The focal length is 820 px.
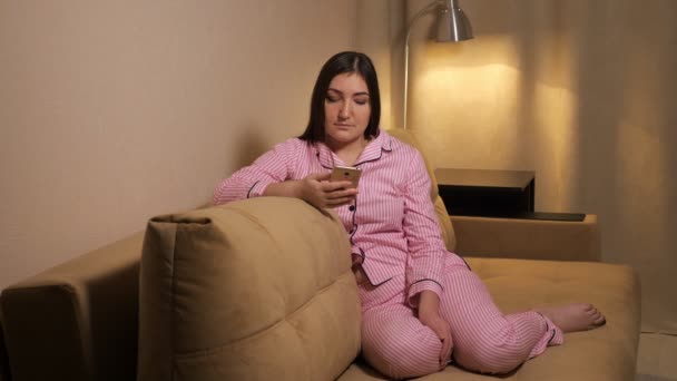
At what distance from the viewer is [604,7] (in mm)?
3232

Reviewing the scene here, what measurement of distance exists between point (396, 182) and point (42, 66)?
928 mm

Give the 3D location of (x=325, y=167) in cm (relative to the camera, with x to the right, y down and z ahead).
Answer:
(-3, -6, 206)

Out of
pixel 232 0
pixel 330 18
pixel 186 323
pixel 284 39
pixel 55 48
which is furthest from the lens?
pixel 330 18

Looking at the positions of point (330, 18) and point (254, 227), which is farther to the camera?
point (330, 18)

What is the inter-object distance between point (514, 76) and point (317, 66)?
897 millimetres

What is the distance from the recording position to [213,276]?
124cm

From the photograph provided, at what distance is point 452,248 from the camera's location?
2641 millimetres

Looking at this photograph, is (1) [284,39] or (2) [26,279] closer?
(2) [26,279]

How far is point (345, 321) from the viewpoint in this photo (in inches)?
64.0

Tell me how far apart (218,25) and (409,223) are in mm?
741

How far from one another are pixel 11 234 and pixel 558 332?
1.22 m

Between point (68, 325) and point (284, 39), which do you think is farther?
point (284, 39)

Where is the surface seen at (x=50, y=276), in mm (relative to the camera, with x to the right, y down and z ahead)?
(-457, 137, 1297)

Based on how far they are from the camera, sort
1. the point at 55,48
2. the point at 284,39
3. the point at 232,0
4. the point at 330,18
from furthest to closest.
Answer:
the point at 330,18 > the point at 284,39 > the point at 232,0 > the point at 55,48

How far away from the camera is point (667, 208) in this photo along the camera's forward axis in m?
3.29

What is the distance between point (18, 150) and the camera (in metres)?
1.41

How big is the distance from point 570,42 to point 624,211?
0.72 m

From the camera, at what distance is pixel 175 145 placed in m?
1.99

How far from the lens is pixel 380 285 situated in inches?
74.7

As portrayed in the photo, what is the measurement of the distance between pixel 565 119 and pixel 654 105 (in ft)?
1.13

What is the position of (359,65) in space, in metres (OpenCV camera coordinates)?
(0.05, -0.33, 2.12)

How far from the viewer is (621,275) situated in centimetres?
248
